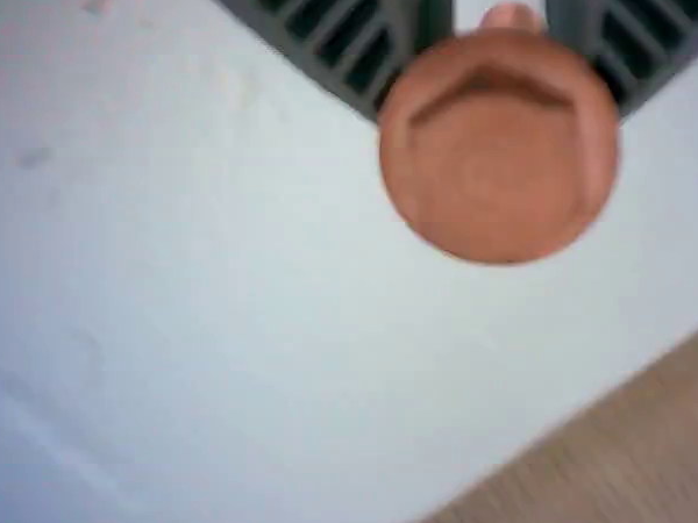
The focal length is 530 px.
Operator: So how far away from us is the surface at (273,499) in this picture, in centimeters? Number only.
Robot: 26.1
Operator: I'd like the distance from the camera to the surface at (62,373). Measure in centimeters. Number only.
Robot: 23.3
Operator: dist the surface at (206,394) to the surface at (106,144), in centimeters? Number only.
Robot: 11.6
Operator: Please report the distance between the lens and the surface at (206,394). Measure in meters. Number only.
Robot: 0.243
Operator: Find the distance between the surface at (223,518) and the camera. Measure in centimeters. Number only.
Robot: 26.1
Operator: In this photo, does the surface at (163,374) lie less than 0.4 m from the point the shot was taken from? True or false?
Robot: true
